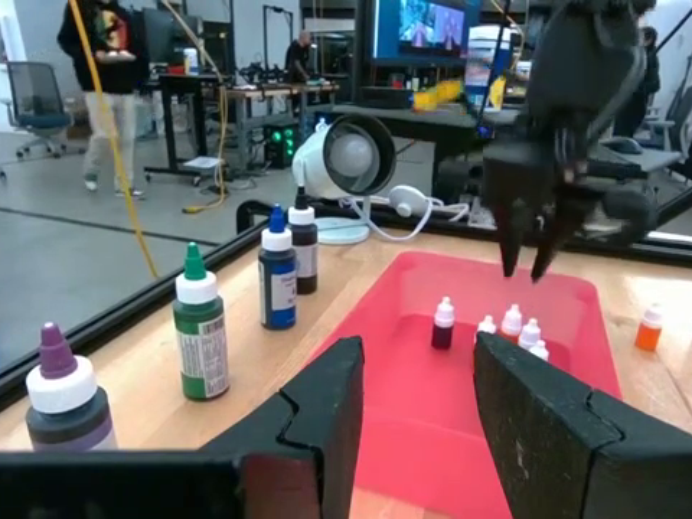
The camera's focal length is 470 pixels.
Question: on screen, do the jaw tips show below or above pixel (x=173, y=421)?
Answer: In the photo, the jaw tips are above pixel (x=173, y=421).

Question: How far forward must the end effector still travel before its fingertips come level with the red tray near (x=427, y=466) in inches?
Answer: Still 4.4 in.

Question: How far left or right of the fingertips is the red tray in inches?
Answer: Probably 0.8 in right.

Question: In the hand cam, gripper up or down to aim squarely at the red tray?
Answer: That's a move down.

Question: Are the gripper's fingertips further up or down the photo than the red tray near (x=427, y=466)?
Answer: In the photo, the gripper's fingertips appear further up.

